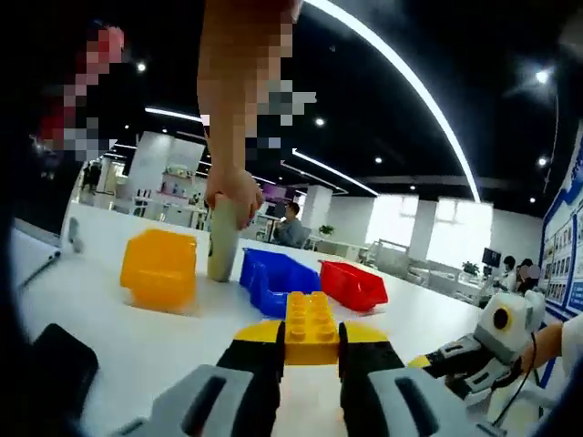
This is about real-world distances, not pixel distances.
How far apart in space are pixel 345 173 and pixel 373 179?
0.792 m

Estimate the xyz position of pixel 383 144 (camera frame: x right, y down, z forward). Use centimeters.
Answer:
(148.6, -174.1, 317.0)

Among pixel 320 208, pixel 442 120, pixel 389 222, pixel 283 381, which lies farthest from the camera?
pixel 320 208

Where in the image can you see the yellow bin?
(161, 268)

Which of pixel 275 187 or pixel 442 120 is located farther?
pixel 275 187

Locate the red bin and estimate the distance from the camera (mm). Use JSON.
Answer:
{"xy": [353, 284], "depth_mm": 405}

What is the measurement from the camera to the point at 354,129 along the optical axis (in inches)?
117.63

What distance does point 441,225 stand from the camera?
3963 mm

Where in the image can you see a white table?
(137,355)

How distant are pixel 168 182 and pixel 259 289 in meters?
3.916

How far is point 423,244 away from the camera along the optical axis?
4.254 metres

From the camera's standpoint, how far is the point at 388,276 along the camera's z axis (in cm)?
101.3

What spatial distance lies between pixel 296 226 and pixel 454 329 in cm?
247.3

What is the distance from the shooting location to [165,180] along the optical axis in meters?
2.940

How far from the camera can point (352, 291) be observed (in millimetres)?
407

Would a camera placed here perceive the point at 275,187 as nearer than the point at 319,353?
No

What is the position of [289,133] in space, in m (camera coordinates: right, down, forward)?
(-0.337, -2.145, 3.635)

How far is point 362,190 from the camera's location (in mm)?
5638

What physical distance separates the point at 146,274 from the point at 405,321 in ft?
1.673

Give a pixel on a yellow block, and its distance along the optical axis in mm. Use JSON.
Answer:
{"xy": [310, 316], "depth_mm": 122}

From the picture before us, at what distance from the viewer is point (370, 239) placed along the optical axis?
550.2 centimetres
